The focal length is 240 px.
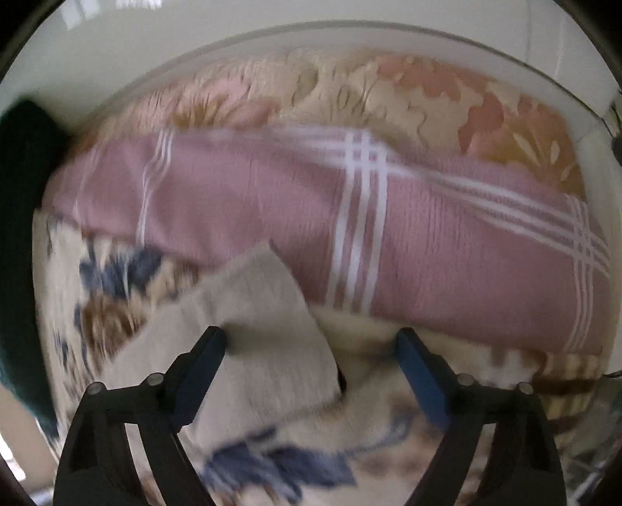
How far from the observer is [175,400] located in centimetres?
6.1

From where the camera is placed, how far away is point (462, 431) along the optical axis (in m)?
0.043

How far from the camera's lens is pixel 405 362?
0.085 meters

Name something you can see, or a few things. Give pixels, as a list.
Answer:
- pink checked sheet (428, 241)
- sleeve cuff (268, 331)

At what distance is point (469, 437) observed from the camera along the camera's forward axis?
41mm

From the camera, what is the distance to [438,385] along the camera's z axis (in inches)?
2.35

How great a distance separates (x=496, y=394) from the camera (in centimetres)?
5.2

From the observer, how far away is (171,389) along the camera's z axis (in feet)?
0.209
